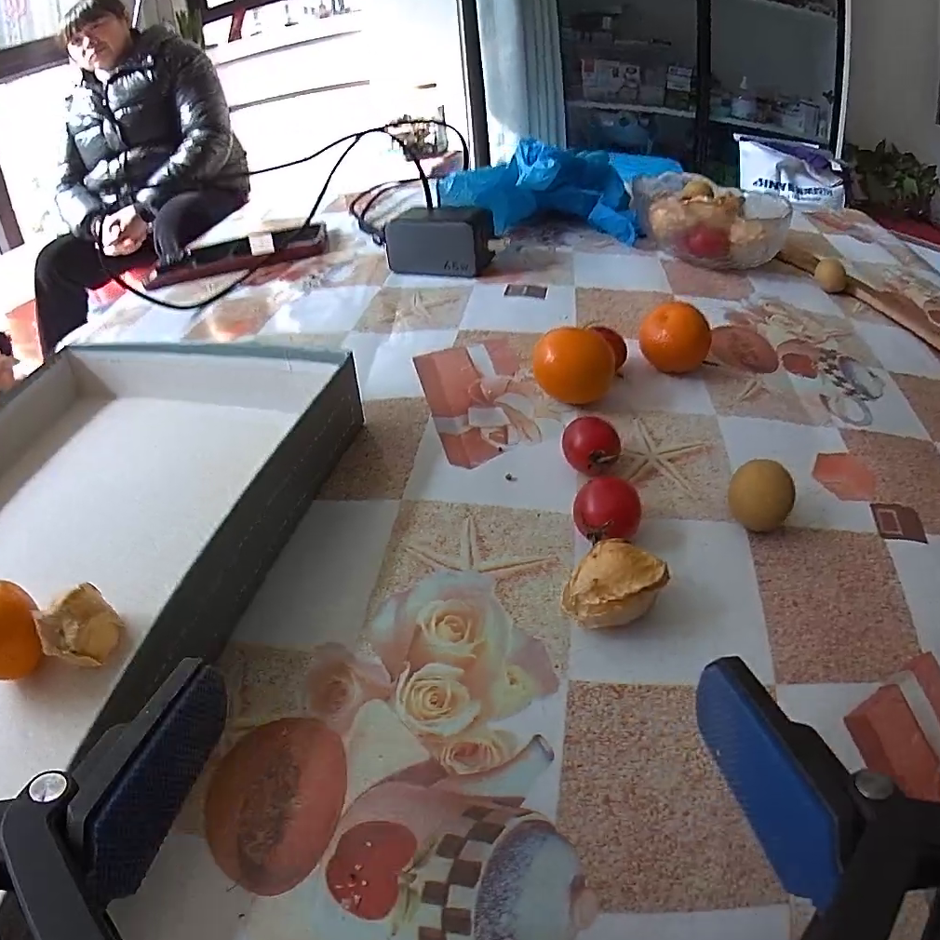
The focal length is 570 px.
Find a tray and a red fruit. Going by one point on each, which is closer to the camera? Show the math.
Tray: at (155, 474), depth: about 23.2 cm
Red fruit: at (590, 444), depth: about 20.2 cm
Comparison: 20.2 < 23.2
Closer to the camera: red fruit
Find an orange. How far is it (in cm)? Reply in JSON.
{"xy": [0, 637], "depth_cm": 13.8}
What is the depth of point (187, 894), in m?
0.11
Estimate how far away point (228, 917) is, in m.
0.11
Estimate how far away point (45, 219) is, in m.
1.40
